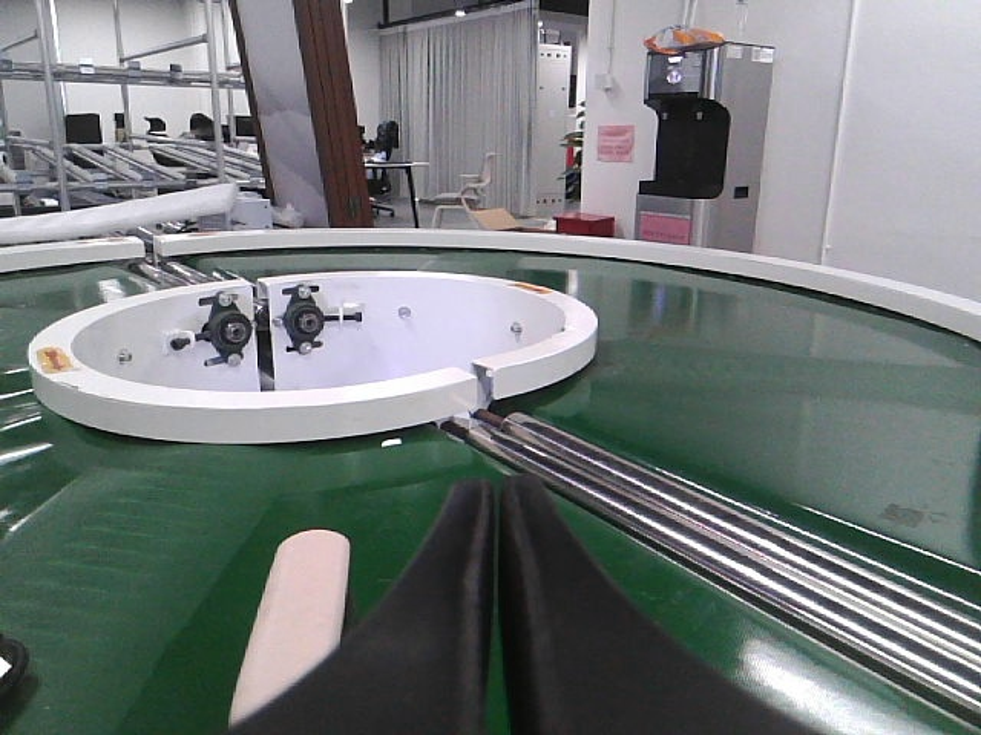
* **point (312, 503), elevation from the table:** 0 cm
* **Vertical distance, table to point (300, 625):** 6 cm
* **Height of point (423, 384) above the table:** 4 cm
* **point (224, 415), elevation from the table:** 3 cm
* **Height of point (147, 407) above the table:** 3 cm
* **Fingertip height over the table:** 20 cm
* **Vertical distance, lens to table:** 26 cm
